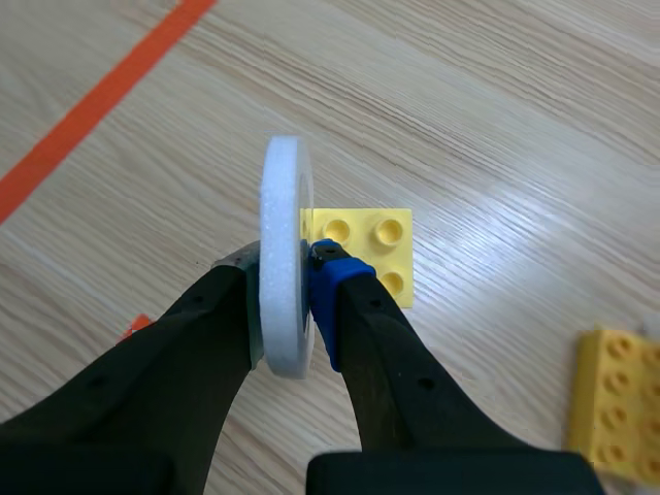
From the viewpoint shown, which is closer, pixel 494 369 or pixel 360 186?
pixel 494 369

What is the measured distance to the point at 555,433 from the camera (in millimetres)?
202

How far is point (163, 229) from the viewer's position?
223 millimetres

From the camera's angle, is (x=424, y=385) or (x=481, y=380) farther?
(x=481, y=380)

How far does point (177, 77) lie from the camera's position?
0.829 feet

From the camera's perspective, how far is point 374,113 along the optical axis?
0.252 m

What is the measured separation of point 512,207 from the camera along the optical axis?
9.34 inches

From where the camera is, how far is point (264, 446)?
0.194 meters

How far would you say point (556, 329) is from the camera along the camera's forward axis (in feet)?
0.713

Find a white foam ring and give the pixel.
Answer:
(284, 206)

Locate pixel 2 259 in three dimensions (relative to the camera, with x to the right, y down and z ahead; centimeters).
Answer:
(-17.9, 0.7, 21.3)

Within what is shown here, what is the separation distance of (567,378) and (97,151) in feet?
0.958

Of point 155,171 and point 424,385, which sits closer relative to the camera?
point 424,385

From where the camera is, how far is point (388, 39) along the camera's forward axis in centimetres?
27.0

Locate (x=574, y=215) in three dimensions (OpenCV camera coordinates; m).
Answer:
(0.142, -0.018, 0.238)

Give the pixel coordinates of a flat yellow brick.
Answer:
(360, 253)

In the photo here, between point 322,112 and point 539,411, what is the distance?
0.680ft

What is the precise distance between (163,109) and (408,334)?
23.0 cm

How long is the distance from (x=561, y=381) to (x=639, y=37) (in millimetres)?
247
